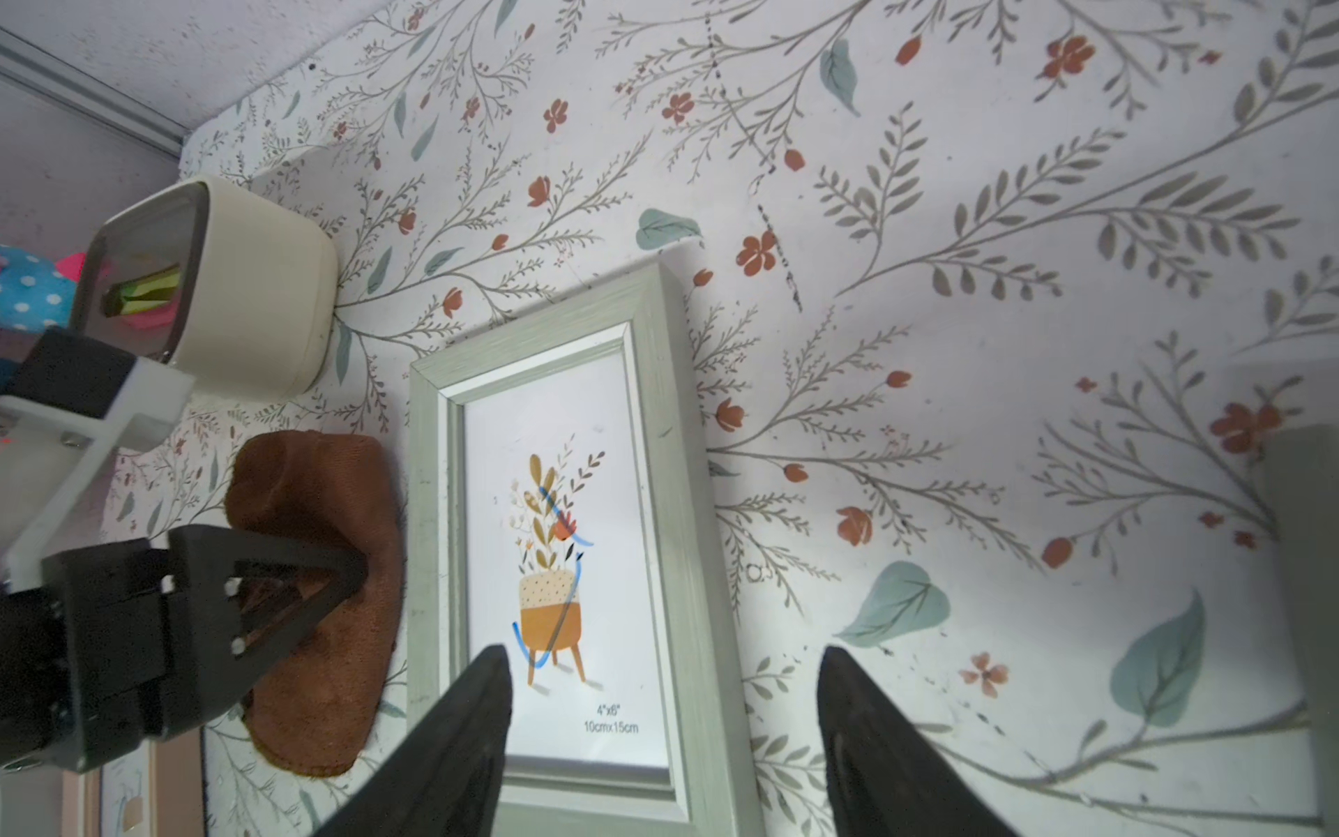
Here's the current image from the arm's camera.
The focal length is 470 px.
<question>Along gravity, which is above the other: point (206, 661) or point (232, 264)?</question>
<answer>point (206, 661)</answer>
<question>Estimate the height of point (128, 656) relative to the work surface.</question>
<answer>9.8 centimetres</answer>
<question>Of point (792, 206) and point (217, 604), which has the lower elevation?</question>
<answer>point (792, 206)</answer>
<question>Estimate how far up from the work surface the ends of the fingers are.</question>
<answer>7.8 centimetres</answer>
